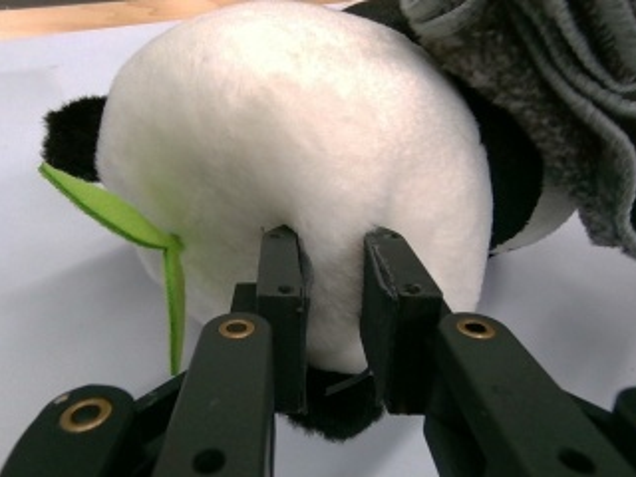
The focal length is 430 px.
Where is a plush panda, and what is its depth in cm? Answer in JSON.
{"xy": [281, 118], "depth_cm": 9.9}
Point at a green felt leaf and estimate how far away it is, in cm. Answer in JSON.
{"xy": [100, 203], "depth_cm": 10.5}
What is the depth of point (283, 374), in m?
0.079
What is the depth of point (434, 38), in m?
0.132
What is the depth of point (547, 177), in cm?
15.6
